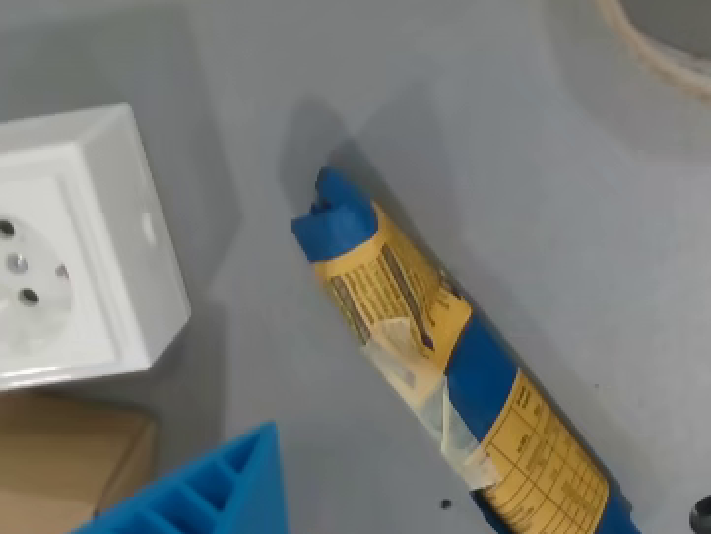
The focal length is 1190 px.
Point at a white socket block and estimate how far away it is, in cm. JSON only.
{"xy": [28, 255], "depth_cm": 31.5}
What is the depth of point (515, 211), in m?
0.346
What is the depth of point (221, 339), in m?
0.362
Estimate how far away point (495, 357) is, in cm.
35.0
